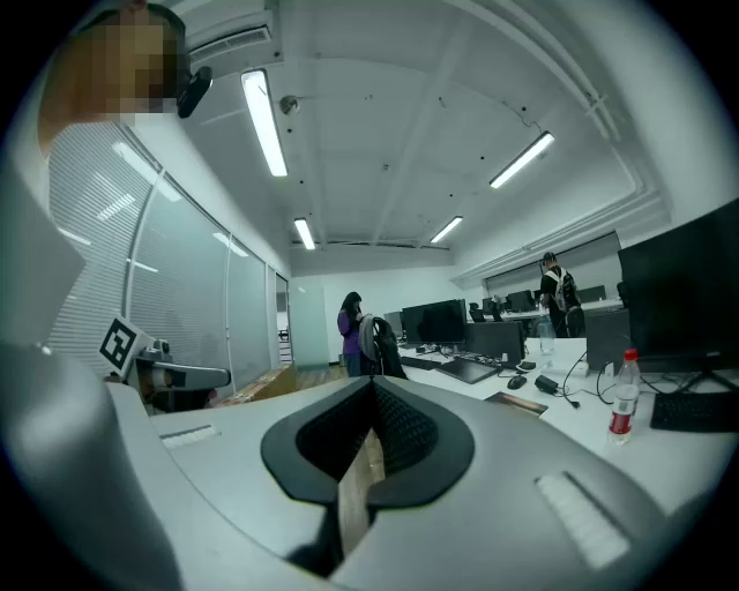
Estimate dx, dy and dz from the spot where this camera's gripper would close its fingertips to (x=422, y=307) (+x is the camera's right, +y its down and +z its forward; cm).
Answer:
(48.1, 9.0, 144.2)

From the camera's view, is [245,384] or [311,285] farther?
[311,285]

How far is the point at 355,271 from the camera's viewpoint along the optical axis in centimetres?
495.1

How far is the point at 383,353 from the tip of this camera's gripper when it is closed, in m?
1.147

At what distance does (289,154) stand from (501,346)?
349.6cm

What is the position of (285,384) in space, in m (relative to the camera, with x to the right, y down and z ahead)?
(-1.379, 1.520, 2.472)

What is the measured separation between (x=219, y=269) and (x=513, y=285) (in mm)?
5644

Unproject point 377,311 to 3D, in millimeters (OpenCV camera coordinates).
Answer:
(183, 525, 4726)

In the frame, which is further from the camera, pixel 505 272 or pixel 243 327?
pixel 505 272

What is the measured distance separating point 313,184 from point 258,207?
1.059 m

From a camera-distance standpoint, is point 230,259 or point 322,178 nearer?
point 230,259

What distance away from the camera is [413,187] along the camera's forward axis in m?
3.018

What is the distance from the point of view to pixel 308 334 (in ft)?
13.895

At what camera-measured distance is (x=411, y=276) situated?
202.62 inches

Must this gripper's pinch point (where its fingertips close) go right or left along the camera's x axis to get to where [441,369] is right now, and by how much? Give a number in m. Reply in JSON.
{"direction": "right", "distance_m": 0.452}

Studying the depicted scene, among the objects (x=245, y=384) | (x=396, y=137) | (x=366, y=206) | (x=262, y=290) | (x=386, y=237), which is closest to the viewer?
(x=245, y=384)

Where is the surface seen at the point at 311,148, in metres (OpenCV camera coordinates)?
(-0.859, -2.089, 2.023)

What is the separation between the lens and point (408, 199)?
3.358 meters

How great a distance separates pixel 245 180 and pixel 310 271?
296.1 cm

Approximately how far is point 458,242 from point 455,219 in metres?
2.316

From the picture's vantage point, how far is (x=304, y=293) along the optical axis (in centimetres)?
448.1

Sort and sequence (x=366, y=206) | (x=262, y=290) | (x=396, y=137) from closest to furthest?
(x=396, y=137), (x=262, y=290), (x=366, y=206)

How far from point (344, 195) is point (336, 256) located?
202.4cm

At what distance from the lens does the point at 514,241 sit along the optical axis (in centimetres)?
312.7

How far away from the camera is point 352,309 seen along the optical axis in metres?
2.209

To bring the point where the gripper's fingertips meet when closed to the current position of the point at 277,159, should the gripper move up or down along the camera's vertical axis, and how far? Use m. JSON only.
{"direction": "up", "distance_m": 1.435}

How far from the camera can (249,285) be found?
89.04 inches
